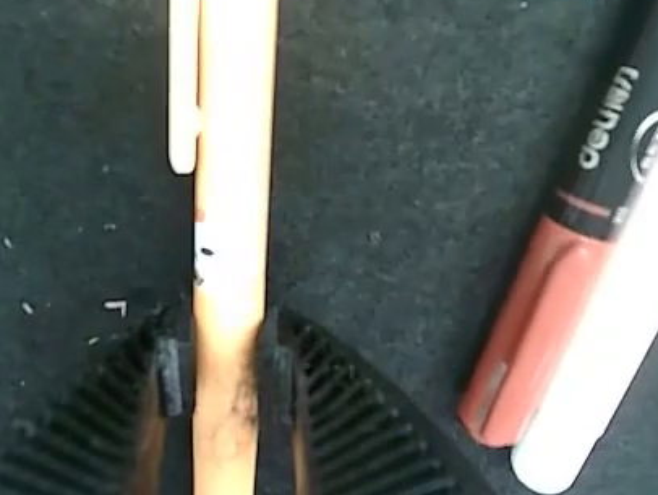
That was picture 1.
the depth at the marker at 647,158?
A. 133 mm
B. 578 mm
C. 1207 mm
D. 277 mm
A
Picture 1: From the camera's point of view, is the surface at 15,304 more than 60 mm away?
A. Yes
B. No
A
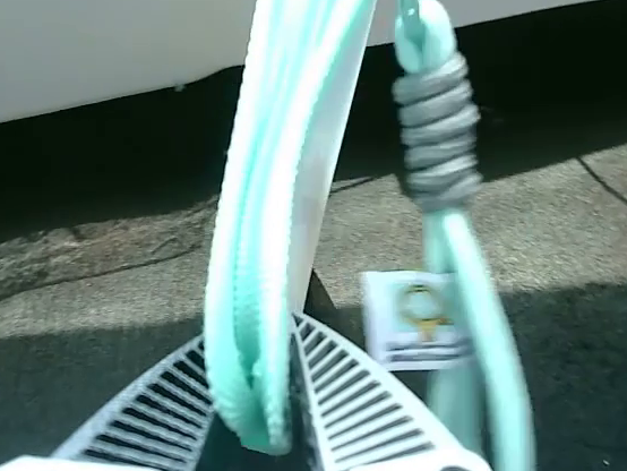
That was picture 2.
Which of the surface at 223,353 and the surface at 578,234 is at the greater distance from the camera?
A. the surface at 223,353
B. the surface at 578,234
B
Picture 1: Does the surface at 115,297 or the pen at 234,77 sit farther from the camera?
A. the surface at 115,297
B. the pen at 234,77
A
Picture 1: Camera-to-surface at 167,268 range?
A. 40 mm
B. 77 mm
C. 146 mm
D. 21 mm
C
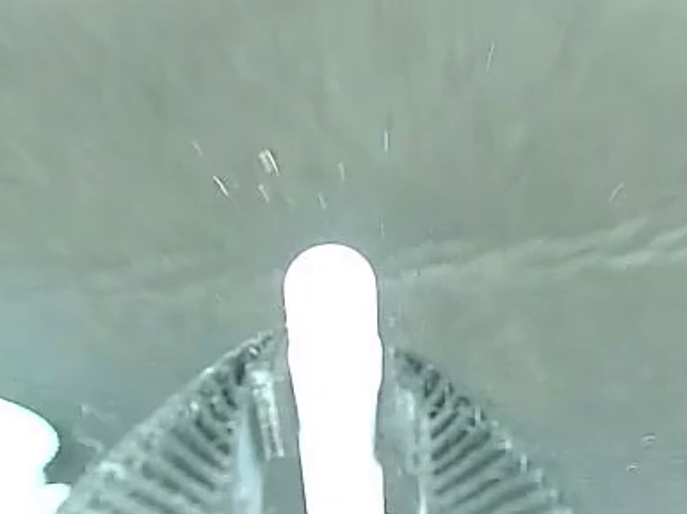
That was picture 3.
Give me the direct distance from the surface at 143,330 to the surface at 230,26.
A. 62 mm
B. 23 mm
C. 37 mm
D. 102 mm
D
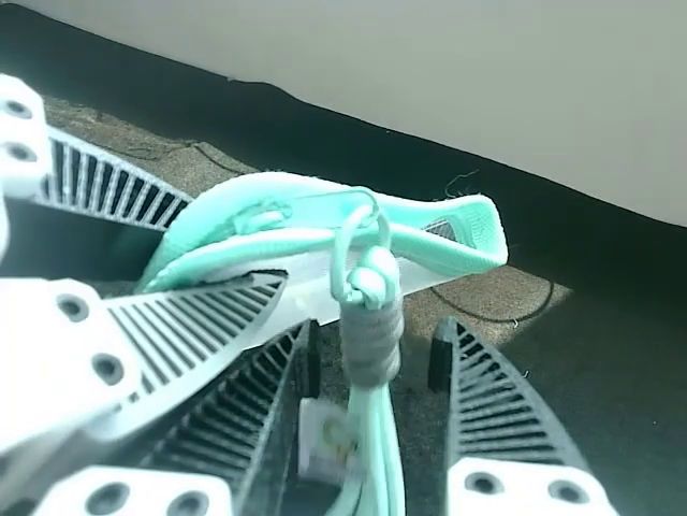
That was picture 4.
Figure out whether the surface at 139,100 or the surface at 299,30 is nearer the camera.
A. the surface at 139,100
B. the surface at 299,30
B
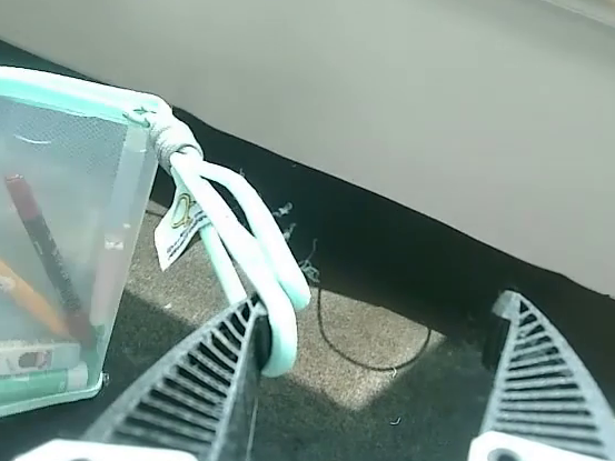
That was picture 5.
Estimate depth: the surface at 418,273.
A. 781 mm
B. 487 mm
B
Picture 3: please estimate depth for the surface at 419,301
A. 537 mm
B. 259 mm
B
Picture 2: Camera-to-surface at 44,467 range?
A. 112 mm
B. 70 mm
B
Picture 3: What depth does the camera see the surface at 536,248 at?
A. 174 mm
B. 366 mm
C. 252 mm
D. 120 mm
C
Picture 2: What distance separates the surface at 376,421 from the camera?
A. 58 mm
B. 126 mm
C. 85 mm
C
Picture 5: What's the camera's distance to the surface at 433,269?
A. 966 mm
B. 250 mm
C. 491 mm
C
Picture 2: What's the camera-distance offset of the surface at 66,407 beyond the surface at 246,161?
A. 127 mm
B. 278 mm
A
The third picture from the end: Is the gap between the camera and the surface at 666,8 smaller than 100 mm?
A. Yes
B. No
B
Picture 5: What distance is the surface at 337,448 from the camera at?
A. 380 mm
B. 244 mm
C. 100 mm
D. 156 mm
A
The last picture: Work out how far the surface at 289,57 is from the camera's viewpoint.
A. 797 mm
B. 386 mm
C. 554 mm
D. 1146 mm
B
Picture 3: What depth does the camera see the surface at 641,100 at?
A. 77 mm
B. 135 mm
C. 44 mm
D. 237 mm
D
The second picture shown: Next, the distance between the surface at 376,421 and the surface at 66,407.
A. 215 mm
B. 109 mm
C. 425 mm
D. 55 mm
A
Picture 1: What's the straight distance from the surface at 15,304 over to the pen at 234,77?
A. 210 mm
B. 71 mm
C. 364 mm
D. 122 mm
B
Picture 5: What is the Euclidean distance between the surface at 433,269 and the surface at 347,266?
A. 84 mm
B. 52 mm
A
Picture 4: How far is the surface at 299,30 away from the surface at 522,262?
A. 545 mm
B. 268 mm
B
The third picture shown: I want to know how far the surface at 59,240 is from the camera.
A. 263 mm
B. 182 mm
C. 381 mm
A
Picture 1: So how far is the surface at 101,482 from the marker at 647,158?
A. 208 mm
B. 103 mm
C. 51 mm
B
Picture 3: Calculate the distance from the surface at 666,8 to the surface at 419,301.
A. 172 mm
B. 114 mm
B
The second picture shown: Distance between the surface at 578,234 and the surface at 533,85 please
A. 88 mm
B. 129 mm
A
